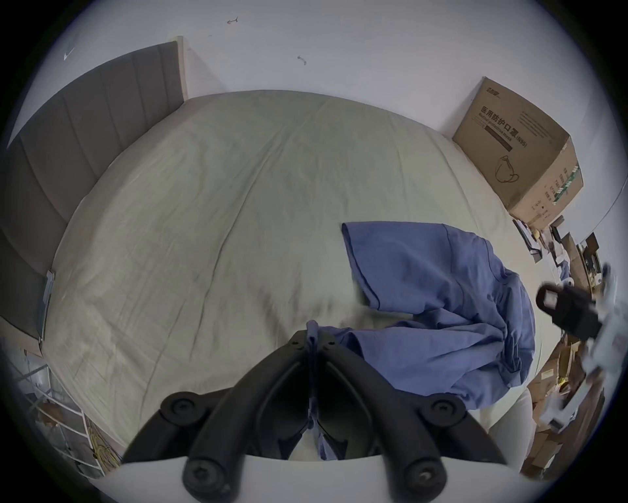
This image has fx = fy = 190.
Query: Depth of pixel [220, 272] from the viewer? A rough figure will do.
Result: 8 in.
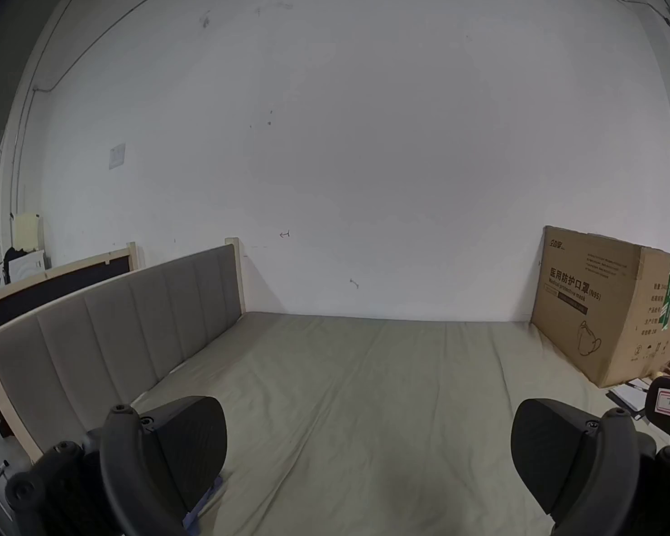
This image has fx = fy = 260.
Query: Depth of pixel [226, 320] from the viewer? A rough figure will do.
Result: 44 in.
